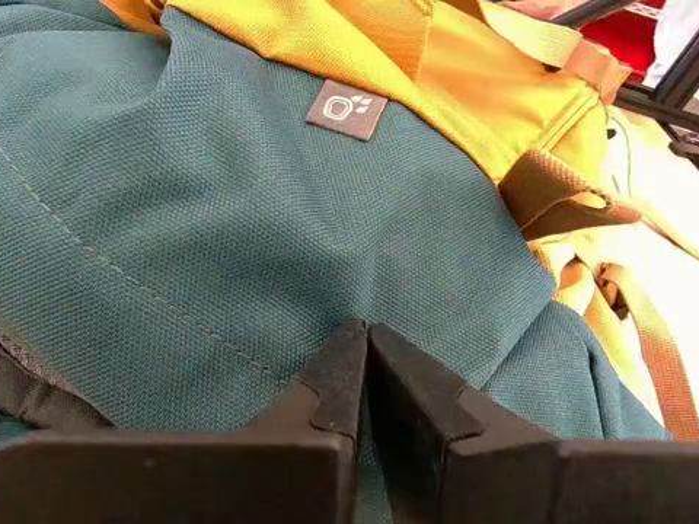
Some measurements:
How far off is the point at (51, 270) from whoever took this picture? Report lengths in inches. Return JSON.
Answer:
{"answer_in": 3.9}
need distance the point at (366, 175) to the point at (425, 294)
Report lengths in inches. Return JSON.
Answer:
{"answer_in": 1.4}
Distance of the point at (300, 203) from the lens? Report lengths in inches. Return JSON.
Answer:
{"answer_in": 4.4}
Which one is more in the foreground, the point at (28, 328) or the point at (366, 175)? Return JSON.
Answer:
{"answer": "point at (28, 328)"}
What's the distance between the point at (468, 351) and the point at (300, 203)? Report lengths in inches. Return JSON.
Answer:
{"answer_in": 2.2}
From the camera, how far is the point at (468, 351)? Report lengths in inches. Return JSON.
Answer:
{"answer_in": 4.7}
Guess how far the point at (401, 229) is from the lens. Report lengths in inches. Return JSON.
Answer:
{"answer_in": 4.9}
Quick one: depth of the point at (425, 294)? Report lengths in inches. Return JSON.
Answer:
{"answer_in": 4.7}
